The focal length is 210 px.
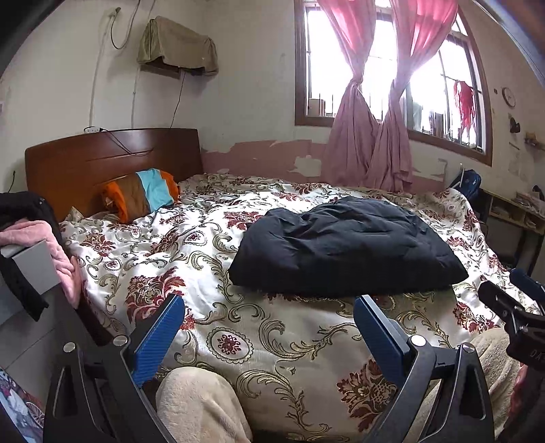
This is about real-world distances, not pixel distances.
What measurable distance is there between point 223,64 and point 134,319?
2044mm

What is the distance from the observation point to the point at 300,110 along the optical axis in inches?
55.28

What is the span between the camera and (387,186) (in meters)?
1.322

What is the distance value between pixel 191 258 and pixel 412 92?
1.845m

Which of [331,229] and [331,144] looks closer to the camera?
[331,229]

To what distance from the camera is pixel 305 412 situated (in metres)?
0.234

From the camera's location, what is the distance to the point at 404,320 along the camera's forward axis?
1.008 feet

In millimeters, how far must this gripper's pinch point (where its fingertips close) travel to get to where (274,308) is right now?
252

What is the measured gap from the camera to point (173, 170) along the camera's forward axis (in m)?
1.423

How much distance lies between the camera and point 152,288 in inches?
15.15

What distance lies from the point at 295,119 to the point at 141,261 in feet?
4.861

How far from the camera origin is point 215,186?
149.5cm

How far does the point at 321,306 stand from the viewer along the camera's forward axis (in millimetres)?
360

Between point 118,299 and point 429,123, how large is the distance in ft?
6.725

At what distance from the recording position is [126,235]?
2.360 ft

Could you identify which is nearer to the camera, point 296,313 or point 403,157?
point 296,313

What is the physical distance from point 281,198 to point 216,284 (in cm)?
59.3

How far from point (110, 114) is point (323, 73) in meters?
1.583

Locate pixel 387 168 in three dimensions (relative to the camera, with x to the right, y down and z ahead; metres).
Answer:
(0.851, -0.501, 1.289)

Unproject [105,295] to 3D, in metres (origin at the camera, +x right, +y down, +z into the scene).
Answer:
(-0.400, 0.141, 0.385)

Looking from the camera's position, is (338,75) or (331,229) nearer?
(331,229)

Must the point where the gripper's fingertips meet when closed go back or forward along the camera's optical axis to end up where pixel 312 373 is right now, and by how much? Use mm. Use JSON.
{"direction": "forward", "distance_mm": 140}

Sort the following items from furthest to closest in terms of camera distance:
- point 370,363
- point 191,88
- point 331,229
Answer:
point 191,88
point 331,229
point 370,363

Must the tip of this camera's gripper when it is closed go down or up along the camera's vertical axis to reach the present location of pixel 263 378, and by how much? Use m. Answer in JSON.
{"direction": "down", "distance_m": 0.179}

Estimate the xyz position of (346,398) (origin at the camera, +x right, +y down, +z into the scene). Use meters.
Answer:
(0.121, 0.251, 0.241)

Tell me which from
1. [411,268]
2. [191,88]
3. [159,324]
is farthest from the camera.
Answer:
[191,88]

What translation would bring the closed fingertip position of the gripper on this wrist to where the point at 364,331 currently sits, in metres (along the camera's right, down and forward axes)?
(0.050, 0.014, -0.036)
